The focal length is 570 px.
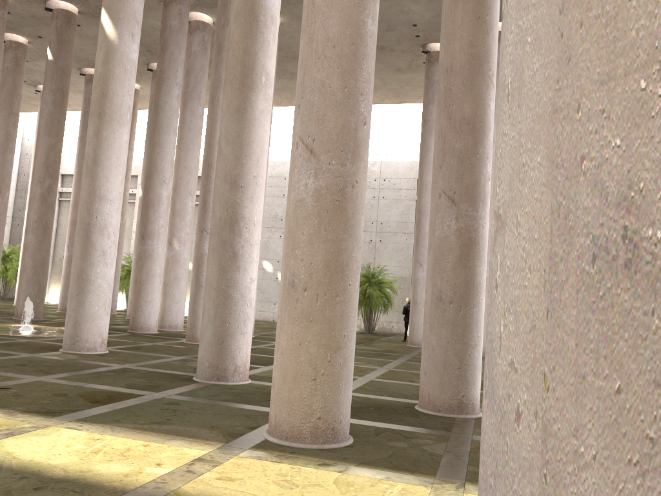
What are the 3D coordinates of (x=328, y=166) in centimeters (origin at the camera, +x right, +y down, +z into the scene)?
(-2, -78, 548)

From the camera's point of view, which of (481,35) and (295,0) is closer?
(481,35)

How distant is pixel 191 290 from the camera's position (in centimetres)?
1468

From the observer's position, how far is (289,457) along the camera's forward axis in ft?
15.9

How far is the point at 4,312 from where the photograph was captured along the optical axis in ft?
68.1

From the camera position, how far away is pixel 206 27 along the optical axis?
63.1 ft

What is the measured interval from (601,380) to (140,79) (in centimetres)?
2733

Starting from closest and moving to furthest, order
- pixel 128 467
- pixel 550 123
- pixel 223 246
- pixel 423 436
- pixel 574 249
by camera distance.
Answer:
pixel 574 249
pixel 550 123
pixel 128 467
pixel 423 436
pixel 223 246

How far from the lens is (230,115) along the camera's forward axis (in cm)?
887

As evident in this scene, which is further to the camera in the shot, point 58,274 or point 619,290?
point 58,274

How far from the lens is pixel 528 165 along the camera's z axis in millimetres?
1221

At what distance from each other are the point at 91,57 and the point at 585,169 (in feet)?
84.7

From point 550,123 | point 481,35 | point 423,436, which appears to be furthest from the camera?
point 481,35

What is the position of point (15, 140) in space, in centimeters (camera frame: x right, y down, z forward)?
(-1210, -413, 2197)

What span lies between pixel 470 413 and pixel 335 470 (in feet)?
10.7

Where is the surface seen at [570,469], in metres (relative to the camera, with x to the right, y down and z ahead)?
(0.44, 0.41, 1.05)

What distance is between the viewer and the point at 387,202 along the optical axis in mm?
27480

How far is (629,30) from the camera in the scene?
42.1 inches

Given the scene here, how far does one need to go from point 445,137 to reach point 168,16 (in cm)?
1282

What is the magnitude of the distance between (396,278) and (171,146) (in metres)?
13.4

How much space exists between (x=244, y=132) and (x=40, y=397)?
15.1 feet

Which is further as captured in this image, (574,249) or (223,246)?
(223,246)

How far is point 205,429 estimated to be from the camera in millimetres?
5633
